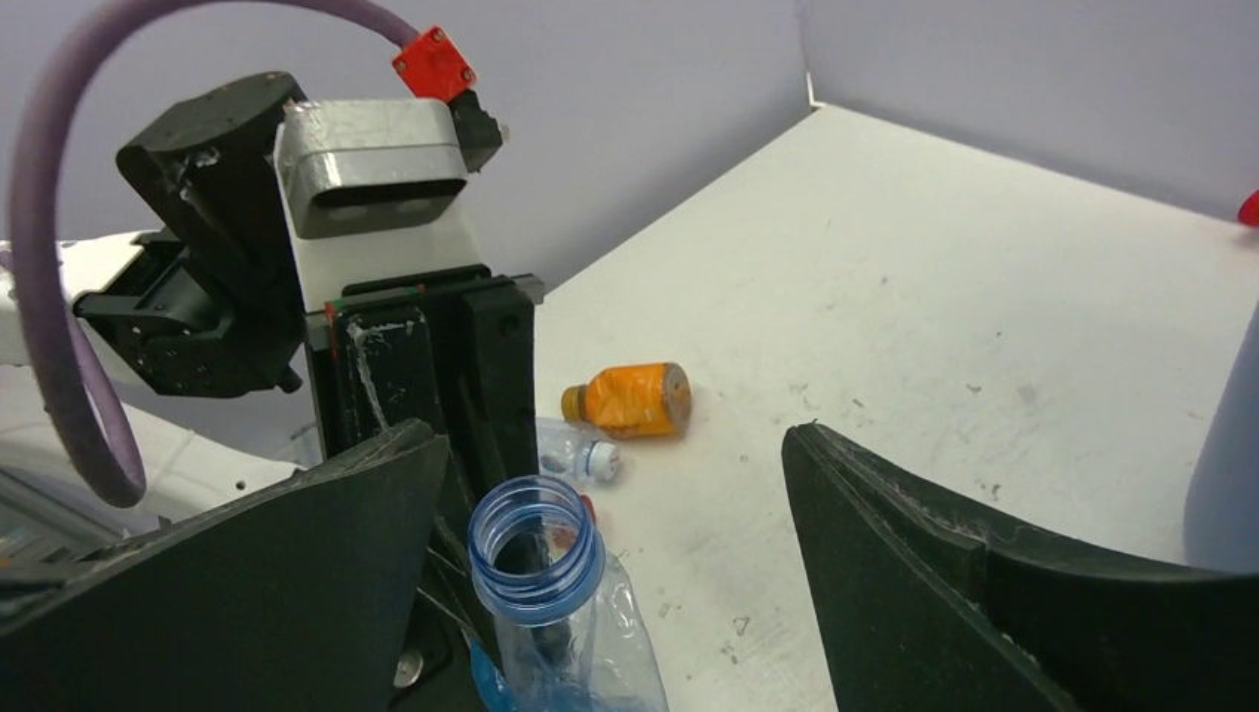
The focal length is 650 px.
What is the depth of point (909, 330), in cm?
59.0
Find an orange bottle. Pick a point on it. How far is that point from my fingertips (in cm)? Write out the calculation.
Where the fingertips would meet: at (611, 434), depth ≈ 14.9 cm
Orange bottle: at (631, 401), depth ≈ 57.4 cm
Forward = object depth − fingertip depth = 57.4 − 14.9 = 42.5 cm
Right of the fingertips ≈ 0.9 cm
Down from the fingertips ≈ 2.3 cm
Straight-line distance = √(forward² + right² + down²) = √(42.5² + 0.9² + 2.3²) = 42.6 cm
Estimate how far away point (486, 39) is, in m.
0.668
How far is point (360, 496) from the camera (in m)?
0.101
